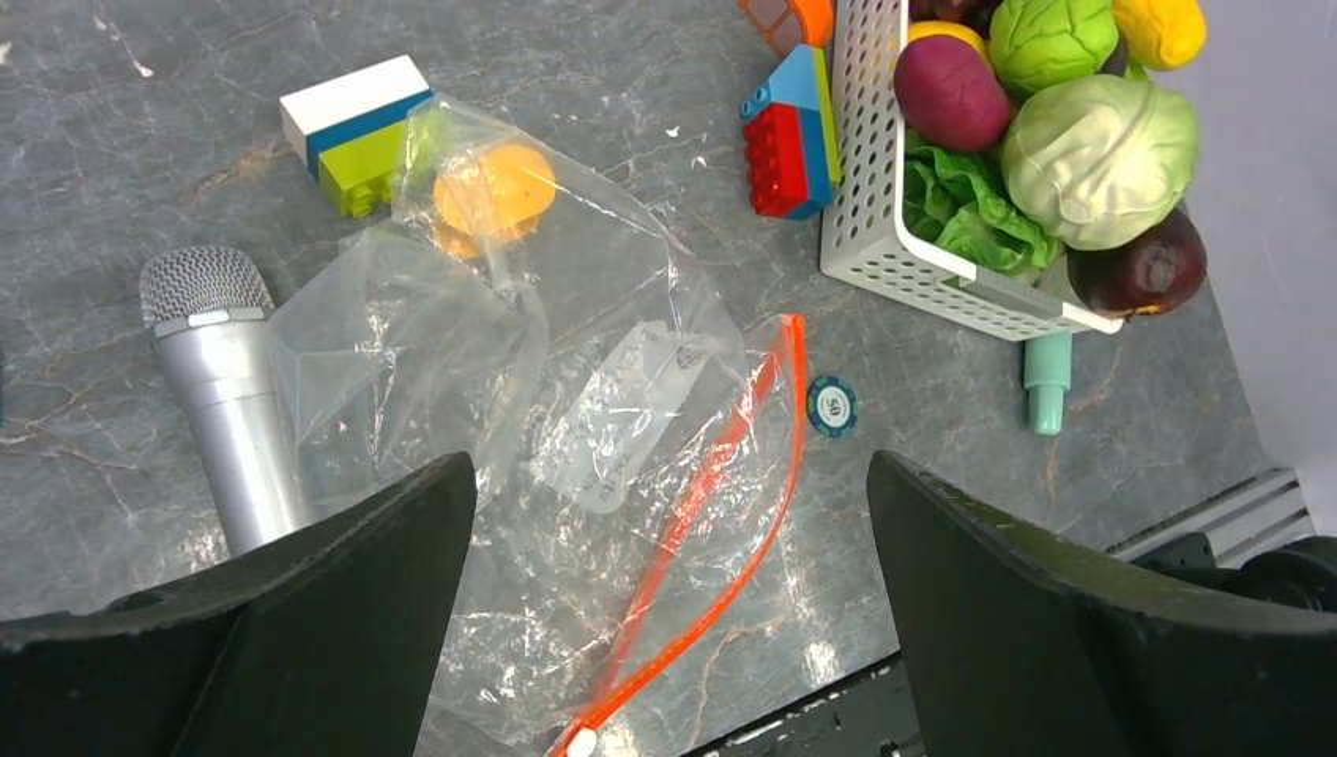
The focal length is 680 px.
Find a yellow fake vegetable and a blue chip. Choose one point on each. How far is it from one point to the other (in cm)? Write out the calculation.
Yellow fake vegetable: at (1158, 30), depth ≈ 44.9 cm
Blue chip: at (833, 406), depth ≈ 44.0 cm
Offset in the image plane ≈ 33.2 cm
Depth offset = 44.9 − 44.0 = 0.9 cm
Total distance = √(offset in the image plane² + depth offset²) = √(33.2² + 0.9²) = 33.2 cm
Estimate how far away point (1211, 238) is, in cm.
73.0
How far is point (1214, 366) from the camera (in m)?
0.672
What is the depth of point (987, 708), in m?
0.093
